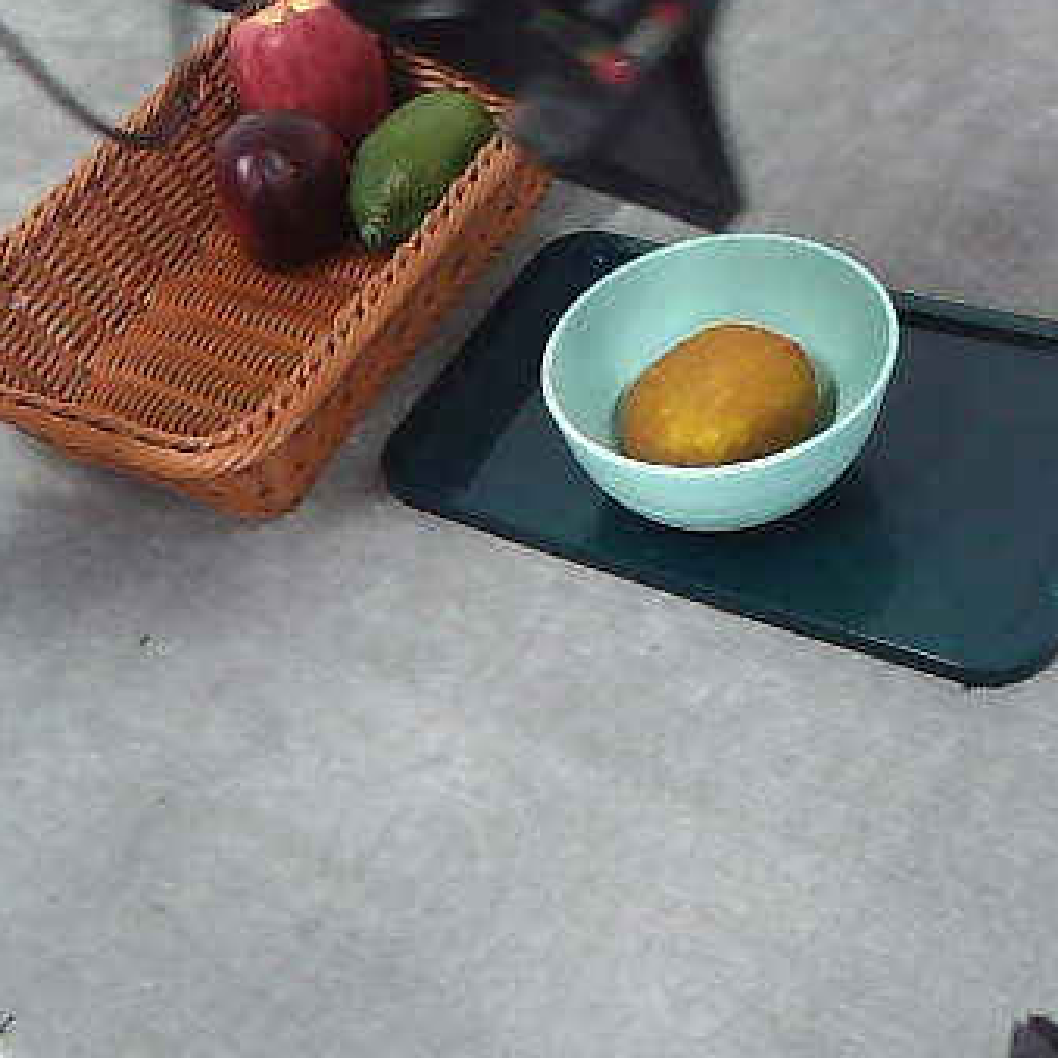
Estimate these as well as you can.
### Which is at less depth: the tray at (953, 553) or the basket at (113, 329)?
The tray.

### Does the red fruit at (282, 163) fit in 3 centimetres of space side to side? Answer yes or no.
No.

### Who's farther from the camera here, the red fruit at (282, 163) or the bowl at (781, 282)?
The red fruit.

